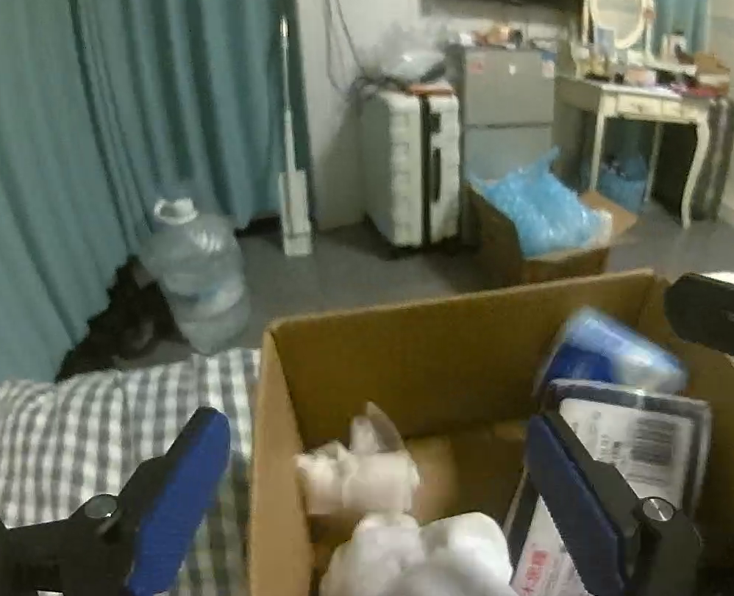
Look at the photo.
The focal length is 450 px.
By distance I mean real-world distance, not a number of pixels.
- Euclidean point <526, 300>–point <350, 98>: 1753 millimetres
- point <350, 98> vs point <229, 370> depth delta: 1435 millimetres
- depth to point <549, 42>: 1690 millimetres
